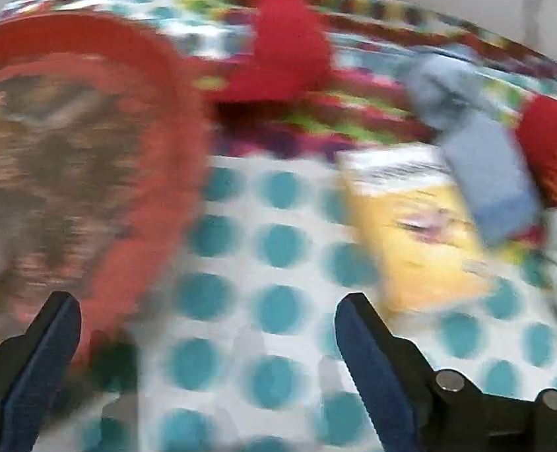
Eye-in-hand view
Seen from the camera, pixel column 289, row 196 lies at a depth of 21.8 cm.
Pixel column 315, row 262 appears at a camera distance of 19.8 cm.
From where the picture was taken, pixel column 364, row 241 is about 18.6 cm away.
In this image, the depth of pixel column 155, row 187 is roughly 21.5 cm.
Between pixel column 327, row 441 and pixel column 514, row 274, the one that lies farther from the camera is pixel column 514, row 274.
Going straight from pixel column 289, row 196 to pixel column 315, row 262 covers 4.1 cm.
